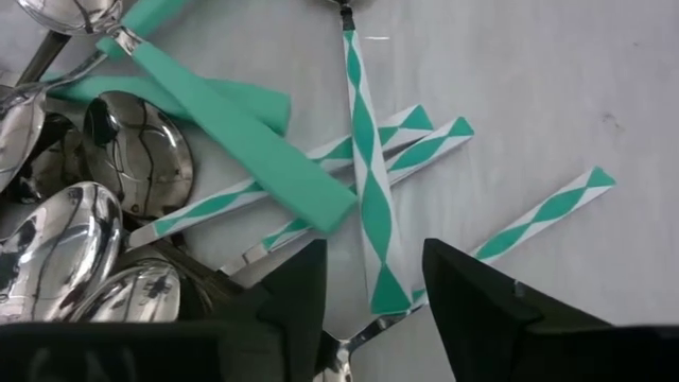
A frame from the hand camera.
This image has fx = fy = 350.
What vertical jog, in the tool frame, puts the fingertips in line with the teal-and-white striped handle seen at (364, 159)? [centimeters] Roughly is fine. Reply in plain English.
The up/down move of the end effector in its own frame that lines it up with the teal-and-white striped handle seen at (364, 159) is 2 centimeters up.
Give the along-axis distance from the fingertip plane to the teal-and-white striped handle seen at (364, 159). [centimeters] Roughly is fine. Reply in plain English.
The remaining forward travel before the fingers are even with the teal-and-white striped handle seen at (364, 159) is 3 centimeters.
